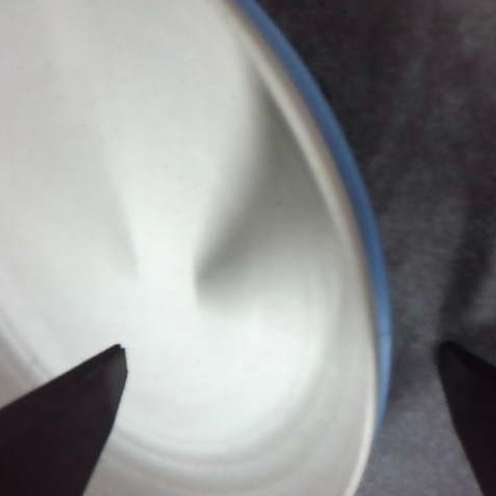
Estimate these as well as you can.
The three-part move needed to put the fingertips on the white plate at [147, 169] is 43 mm to the left, 42 mm up and 39 mm forward.
